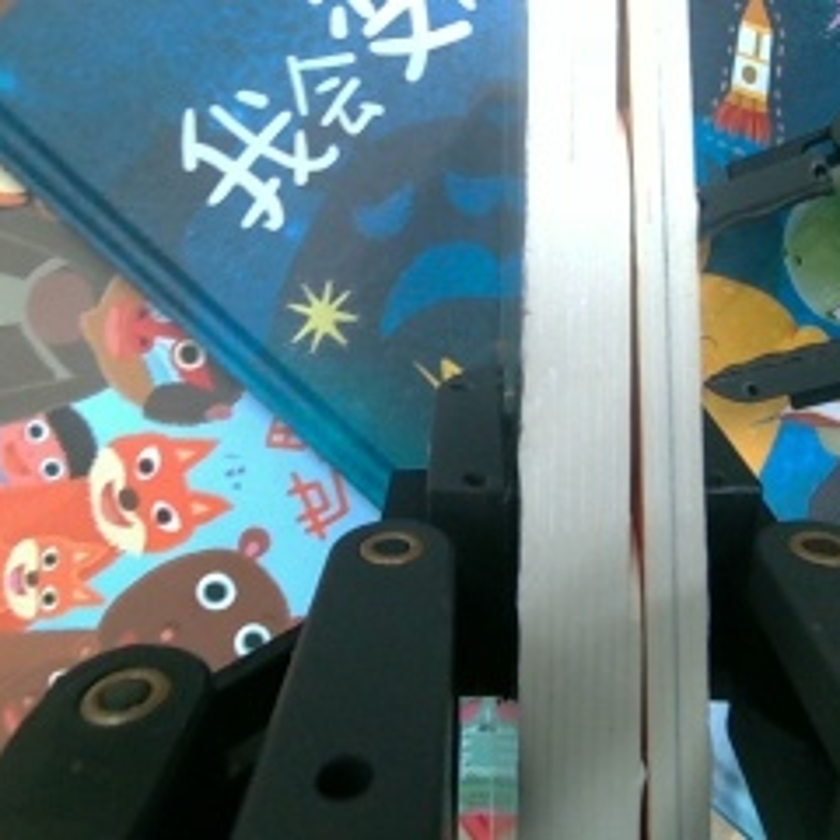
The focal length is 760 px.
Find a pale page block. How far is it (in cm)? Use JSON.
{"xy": [607, 316], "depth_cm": 7.7}
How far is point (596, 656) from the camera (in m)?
0.073
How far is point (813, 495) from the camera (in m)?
0.215
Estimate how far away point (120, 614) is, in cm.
18.7
